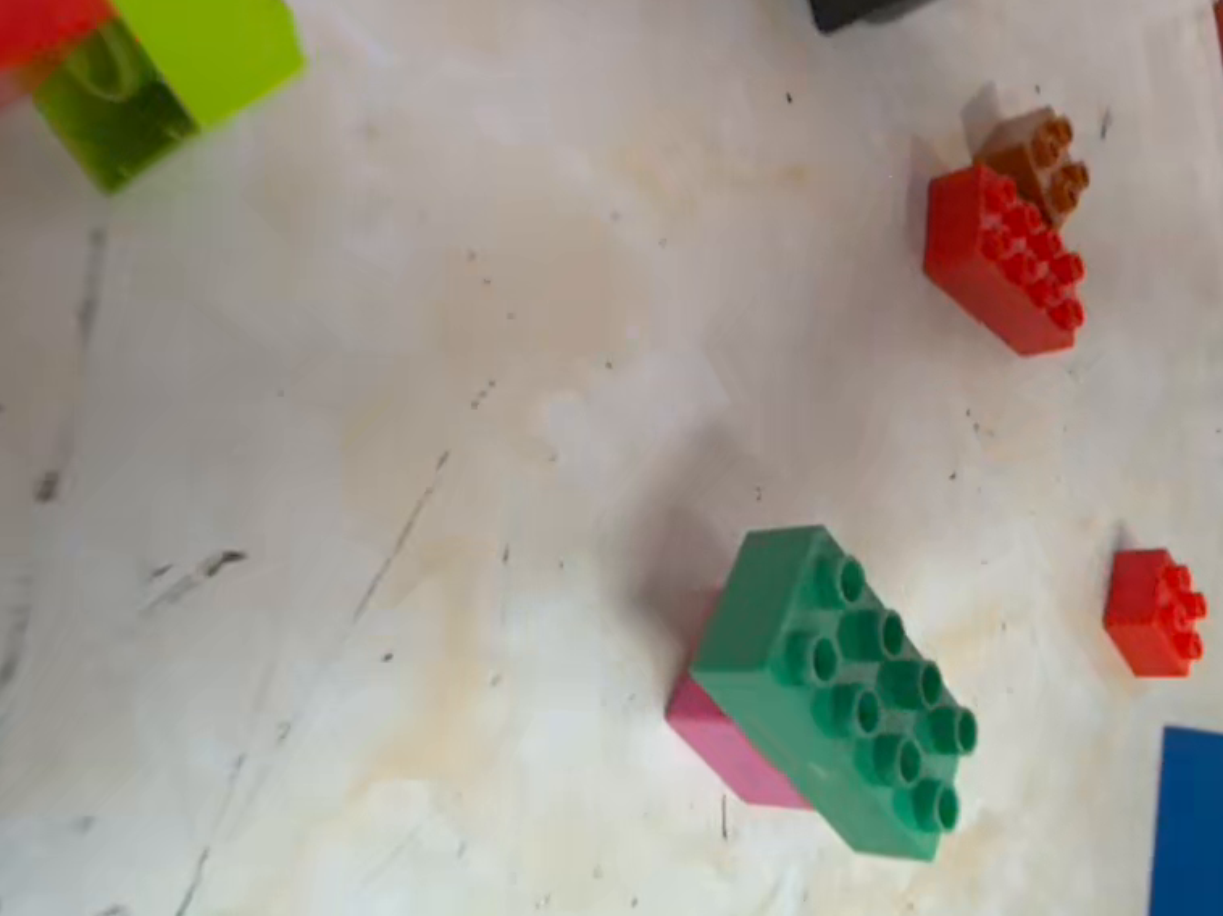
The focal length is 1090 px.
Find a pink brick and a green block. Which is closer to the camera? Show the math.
Pink brick: pixel (697, 716), depth ≈ 22.0 cm
Green block: pixel (817, 676), depth ≈ 20.0 cm
Comparison: 20.0 < 22.0
Closer to the camera: green block
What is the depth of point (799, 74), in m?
0.30
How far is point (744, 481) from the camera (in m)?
0.25
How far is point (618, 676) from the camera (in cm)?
21.6
